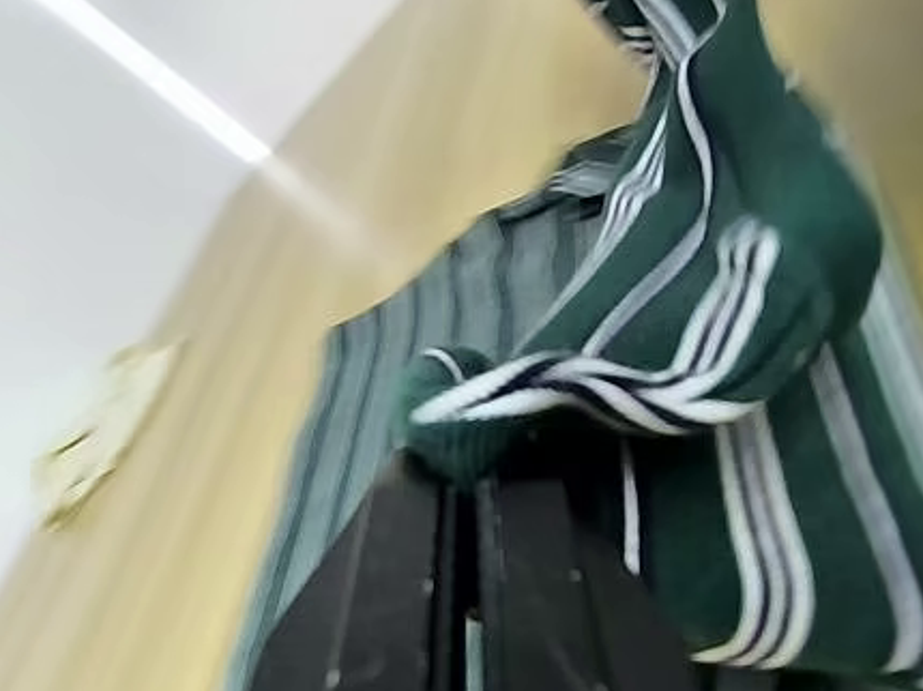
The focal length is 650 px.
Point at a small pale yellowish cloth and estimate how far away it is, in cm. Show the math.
Pixel: (78, 464)
Opposite edges: (40, 511), (163, 345)
Size in the image = sqrt((163 - 40)^2 + (511 - 345)^2) = 207 px
True size: about 21.2 cm
Depth = focal length * true size / size in the image = 650 * 21.2 / 207 = 66.6 cm
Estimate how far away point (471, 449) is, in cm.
7.7
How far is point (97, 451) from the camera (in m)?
0.662
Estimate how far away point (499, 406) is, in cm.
7.7
